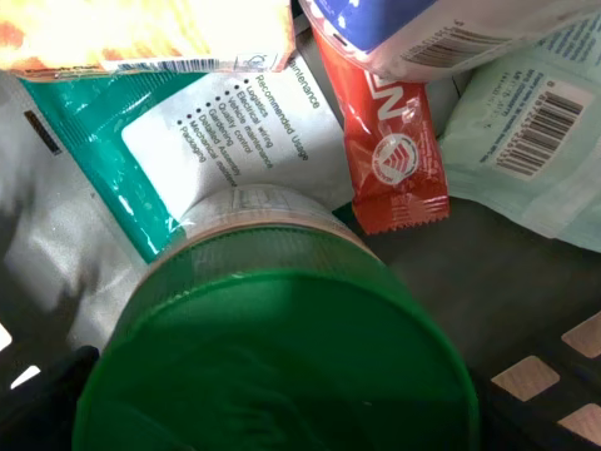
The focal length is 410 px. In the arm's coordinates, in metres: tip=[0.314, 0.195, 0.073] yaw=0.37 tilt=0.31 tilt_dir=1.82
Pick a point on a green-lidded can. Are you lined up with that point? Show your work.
Green-lidded can: at (278, 351)
Going straight down, the gripper lands at: (250, 369)
Error right in the picture ≈ 0.003 m
Error up in the picture ≈ 0.018 m
Picture right, in the arm's axes = (cos(yaw), sin(yaw)) = (cos(0.37), sin(0.37)) = (0.932, 0.362)
Picture up, in the arm's axes = (-sin(yaw), cos(yaw)) = (-0.362, 0.932)
Move = error right × picture right + error up × picture up = 0.003 × (0.932, 0.362) + 0.018 × (-0.362, 0.932) = (-0.004, 0.018) m
Goal = tip + move = (0.314, 0.195) + (-0.004, 0.018) = (0.310, 0.213) m
Length of the move = √((-0.004)² + 0.018²) = 0.018 m
Lined up (within 0.02 m)? 0.018 < 0.02, so yes
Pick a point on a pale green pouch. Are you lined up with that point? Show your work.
Pale green pouch: at (547, 138)
Going straight down, the gripper lands at: (250, 369)
Error right in the picture ≈ 0.089 m
Error up in the picture ≈ 0.056 m
Picture right, in the arm's axes = (cos(yaw), sin(yaw)) = (cos(0.37), sin(0.37)) = (0.932, 0.362)
Picture up, in the arm's axes = (-sin(yaw), cos(yaw)) = (-0.362, 0.932)
Move = error right × picture right + error up × picture up = 0.089 × (0.932, 0.362) + 0.056 × (-0.362, 0.932) = (0.063, 0.084) m
Goal = tip + move = (0.314, 0.195) + (0.063, 0.084) = (0.377, 0.279) m
Length of the move = √(0.063² + 0.084²) = 0.105 m
Lined up (within 0.02 m)? 0.105 ≥ 0.02, so no
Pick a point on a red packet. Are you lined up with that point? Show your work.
Red packet: at (390, 135)
Going straight down, the gripper lands at: (250, 369)
Error right in the picture ≈ 0.040 m
Error up in the picture ≈ 0.056 m
Picture right, in the arm's axes = (cos(yaw), sin(yaw)) = (cos(0.37), sin(0.37)) = (0.932, 0.362)
Picture up, in the arm's axes = (-sin(yaw), cos(yaw)) = (-0.362, 0.932)
Move = error right × picture right + error up × picture up = 0.040 × (0.932, 0.362) + 0.056 × (-0.362, 0.932) = (0.017, 0.067) m
Goal = tip + move = (0.314, 0.195) + (0.017, 0.067) = (0.331, 0.262) m
Length of the move = √(0.017² + 0.067²) = 0.069 m
Lined up (within 0.02 m)? 0.069 ≥ 0.02, so no
